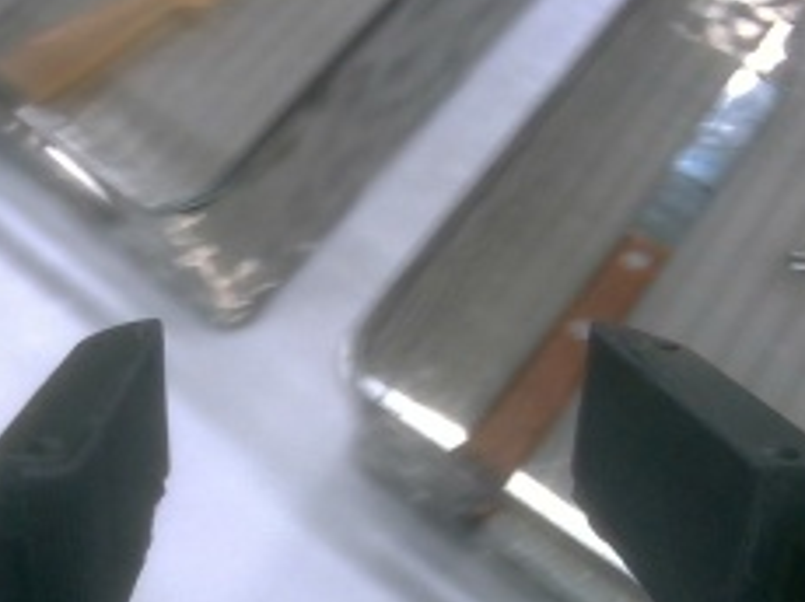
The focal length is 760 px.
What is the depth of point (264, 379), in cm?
22.3
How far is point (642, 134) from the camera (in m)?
0.246
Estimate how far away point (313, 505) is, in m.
0.210
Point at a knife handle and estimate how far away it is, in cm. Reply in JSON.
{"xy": [64, 57], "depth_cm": 25.3}
